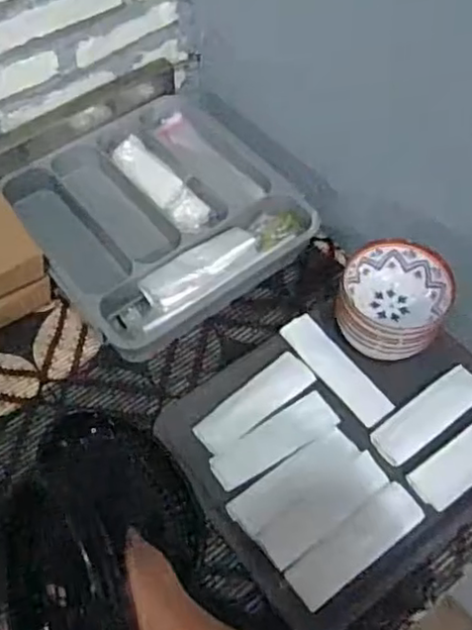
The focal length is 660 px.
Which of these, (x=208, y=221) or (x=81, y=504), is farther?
(x=208, y=221)

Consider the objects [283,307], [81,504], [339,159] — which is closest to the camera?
[81,504]

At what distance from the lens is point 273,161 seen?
92.1 centimetres

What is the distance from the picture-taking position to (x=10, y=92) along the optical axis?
84.2 cm

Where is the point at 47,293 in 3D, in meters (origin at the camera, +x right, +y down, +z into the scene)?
(-0.239, -0.029, 0.814)

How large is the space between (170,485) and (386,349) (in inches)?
11.34

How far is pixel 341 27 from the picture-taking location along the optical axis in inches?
33.45

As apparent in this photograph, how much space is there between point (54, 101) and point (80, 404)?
1.421 feet

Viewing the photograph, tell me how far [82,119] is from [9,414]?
1.479ft

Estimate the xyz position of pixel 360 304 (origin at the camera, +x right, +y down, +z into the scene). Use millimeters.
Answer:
(140, -14, 764)

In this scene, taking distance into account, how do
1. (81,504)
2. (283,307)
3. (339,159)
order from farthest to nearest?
(339,159)
(283,307)
(81,504)

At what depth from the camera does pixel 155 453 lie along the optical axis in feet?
2.378

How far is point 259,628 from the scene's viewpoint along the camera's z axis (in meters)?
0.631

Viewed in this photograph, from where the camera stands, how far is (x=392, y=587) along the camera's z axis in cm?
66.8

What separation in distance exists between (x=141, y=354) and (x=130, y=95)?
43.5cm

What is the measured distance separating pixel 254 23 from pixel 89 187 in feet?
1.104

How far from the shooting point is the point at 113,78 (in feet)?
3.085

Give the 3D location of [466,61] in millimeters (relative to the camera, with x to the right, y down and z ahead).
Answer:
(251, -280, 730)

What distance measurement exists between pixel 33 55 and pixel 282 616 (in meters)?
0.718

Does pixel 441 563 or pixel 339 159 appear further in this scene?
pixel 339 159

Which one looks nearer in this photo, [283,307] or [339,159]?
[283,307]

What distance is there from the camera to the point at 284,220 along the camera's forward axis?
0.876 metres

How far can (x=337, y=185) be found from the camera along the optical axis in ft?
3.214
